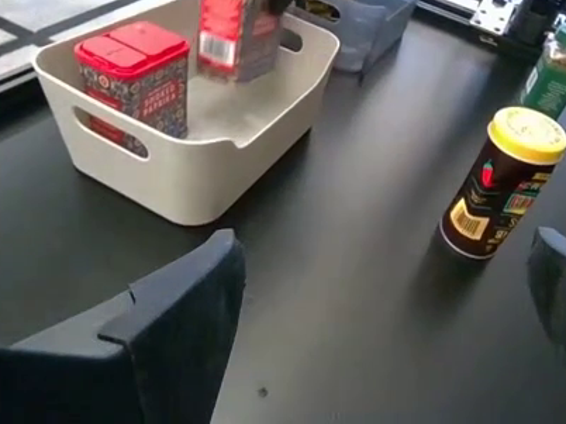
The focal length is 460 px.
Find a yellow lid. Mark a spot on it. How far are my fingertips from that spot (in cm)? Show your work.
Where the fingertips would meet: pixel (385, 257), depth ≈ 11.0 cm
Yellow lid: pixel (528, 135), depth ≈ 28.5 cm
Forward = object depth - fingertip depth = 28.5 - 11.0 = 17.5 cm
Right of the fingertips ≈ 10.6 cm
Down from the fingertips ≈ -4.5 cm
Straight-line distance = sqrt(forward^2 + right^2 + down^2) = sqrt(17.5^2 + 10.6^2 + (-4.5)^2) = 20.9 cm
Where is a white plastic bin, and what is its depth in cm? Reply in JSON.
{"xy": [252, 116], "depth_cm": 41.3}
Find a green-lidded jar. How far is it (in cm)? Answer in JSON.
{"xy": [559, 71], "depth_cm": 47.3}
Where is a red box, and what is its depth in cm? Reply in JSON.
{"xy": [134, 58], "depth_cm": 29.2}
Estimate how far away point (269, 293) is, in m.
0.286
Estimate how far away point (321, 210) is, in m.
0.348
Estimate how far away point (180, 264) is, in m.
0.085
